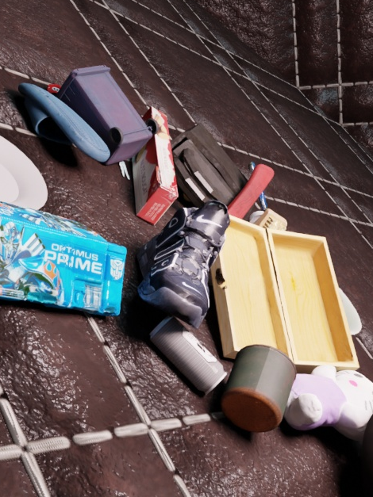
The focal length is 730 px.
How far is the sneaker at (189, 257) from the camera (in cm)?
99.6
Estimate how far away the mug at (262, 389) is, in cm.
94.9
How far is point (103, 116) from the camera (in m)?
1.206
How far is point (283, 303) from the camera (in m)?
1.126
